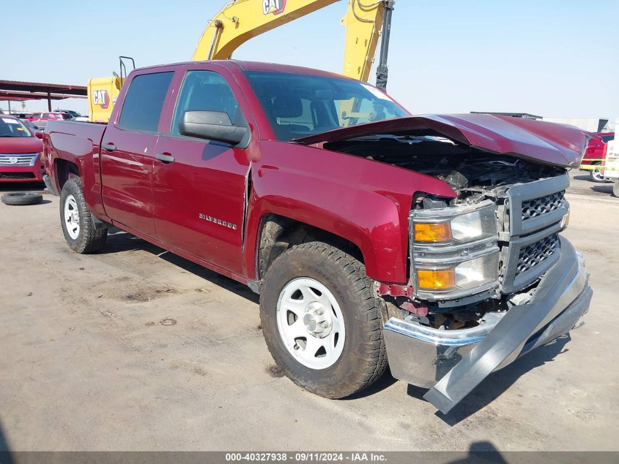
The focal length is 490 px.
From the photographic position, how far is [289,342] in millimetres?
2898

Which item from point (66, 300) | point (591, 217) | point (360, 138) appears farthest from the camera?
point (591, 217)

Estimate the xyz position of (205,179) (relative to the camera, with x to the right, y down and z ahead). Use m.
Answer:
(-0.70, -0.36, 3.34)

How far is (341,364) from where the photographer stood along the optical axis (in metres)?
2.61

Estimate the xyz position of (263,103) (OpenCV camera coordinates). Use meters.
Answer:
(-0.30, -0.86, 3.28)

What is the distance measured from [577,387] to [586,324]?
1.14 meters

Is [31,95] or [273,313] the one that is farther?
[31,95]

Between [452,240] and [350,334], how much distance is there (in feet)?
2.34

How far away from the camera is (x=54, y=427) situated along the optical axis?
8.18 feet

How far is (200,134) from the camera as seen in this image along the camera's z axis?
3.07 metres

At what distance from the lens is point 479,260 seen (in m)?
2.29

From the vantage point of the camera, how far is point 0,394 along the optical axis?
2754 millimetres

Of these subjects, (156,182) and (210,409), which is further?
(156,182)

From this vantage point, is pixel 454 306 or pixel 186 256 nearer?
pixel 454 306

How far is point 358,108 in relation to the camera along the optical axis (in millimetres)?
3877

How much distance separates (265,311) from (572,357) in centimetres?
219

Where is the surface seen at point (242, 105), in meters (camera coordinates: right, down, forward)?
(-0.44, -0.84, 3.27)

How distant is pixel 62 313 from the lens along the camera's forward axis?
3883 mm

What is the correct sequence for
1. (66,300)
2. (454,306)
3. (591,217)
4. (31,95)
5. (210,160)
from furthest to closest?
1. (31,95)
2. (591,217)
3. (66,300)
4. (210,160)
5. (454,306)

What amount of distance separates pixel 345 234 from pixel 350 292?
0.95 ft

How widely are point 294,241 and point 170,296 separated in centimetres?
170

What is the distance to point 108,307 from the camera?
4023 mm

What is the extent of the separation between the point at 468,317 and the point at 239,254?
1.47 metres
